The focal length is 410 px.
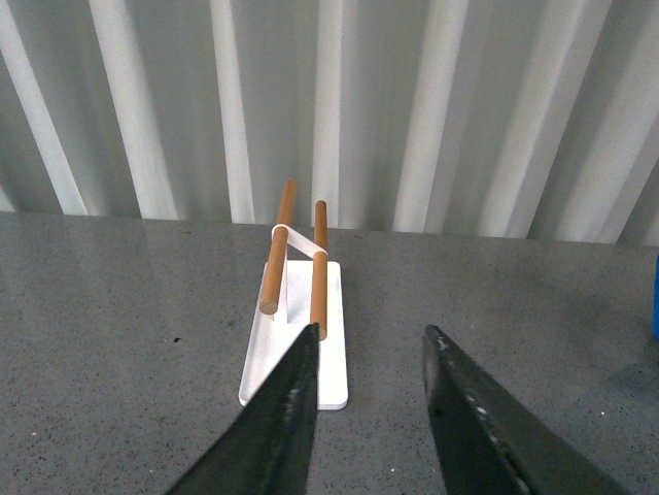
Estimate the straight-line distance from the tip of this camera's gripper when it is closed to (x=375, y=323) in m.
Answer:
0.411

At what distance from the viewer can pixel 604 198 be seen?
2.135ft

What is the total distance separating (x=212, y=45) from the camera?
572 mm

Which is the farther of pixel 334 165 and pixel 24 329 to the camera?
pixel 334 165

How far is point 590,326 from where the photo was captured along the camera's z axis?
52.2cm

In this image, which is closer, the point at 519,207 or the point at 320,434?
the point at 320,434

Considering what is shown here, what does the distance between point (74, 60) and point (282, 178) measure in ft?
1.139

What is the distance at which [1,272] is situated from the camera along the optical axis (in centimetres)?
56.2

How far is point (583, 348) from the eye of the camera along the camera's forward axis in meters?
0.486

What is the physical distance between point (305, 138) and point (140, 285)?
32.6cm

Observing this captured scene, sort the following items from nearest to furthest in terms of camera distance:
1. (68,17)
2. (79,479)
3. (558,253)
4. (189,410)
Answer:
(79,479) → (189,410) → (68,17) → (558,253)

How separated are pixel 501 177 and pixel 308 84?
13.47 inches

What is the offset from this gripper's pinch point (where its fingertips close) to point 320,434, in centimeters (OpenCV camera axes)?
(-1.7, 14.2, 26.8)

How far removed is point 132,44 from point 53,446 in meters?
0.493

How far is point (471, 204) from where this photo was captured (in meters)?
0.711

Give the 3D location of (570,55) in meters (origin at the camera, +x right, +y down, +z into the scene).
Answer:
(0.325, -0.266, 0.547)

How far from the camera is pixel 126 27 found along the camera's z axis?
0.539 meters

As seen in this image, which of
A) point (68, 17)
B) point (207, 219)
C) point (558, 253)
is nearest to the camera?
point (68, 17)

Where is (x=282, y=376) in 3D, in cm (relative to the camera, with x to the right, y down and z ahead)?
(-0.9, 2.3, 7.7)

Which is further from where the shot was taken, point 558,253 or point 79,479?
point 558,253

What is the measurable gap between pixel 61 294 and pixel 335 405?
1.274 feet

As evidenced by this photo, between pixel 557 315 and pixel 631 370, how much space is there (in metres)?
0.102

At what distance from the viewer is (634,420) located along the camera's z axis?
40.1cm

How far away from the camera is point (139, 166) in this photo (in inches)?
26.00

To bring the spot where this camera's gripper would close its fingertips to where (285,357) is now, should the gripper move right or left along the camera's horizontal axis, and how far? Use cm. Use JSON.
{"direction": "left", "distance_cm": 1.8}

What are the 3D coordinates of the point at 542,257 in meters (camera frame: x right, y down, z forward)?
(0.350, 0.006, 0.672)

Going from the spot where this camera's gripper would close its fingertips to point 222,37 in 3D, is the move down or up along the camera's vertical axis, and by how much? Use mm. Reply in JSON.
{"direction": "up", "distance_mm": 307}
